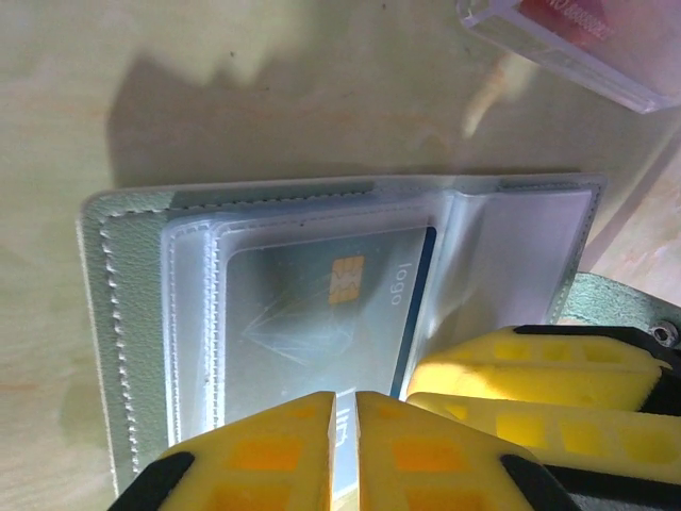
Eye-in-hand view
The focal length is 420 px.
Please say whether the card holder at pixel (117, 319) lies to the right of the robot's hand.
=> No.
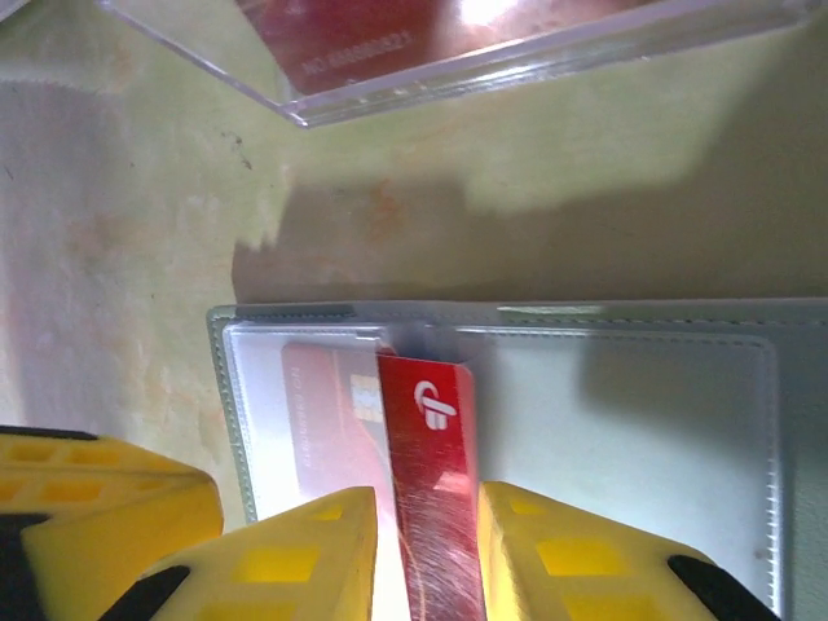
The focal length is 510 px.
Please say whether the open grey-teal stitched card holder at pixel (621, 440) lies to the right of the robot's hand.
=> Yes.
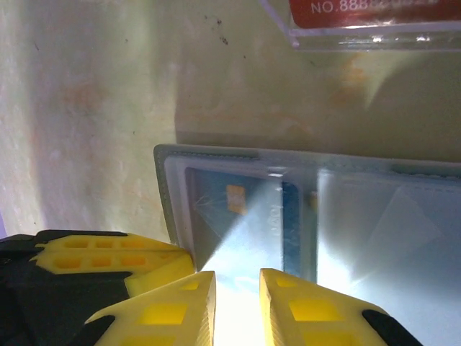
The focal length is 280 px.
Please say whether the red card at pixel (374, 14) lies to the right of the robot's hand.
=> Yes.
